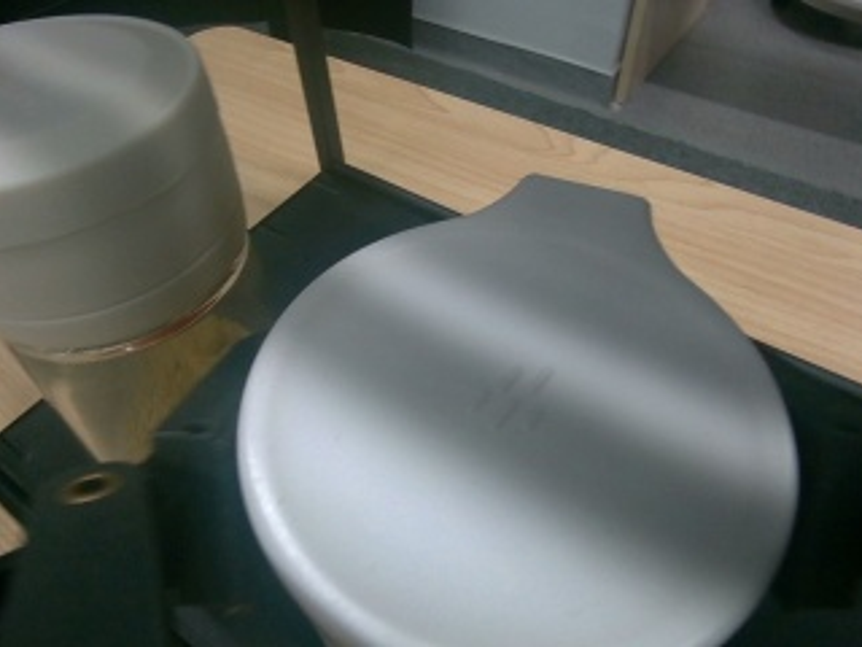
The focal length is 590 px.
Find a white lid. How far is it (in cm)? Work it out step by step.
Position in the image: (515, 451)
Edge pixels: (241, 412), (785, 412)
Size in the image = 785 - 241 = 544 px
True size ~ 6.6 cm
Distance from the camera = focal length * true size / size in the image = 590 * 6.6 / 544 = 7.2 cm
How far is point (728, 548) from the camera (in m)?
0.06
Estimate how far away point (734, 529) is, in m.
0.06
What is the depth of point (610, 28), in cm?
144.2
